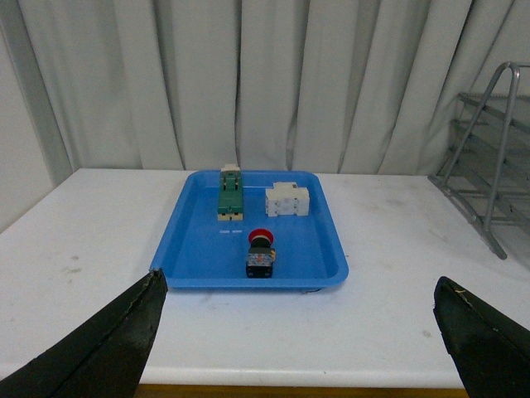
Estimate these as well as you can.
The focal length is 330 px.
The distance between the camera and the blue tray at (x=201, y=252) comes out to 51.0 centimeters.
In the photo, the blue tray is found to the left of the gripper.
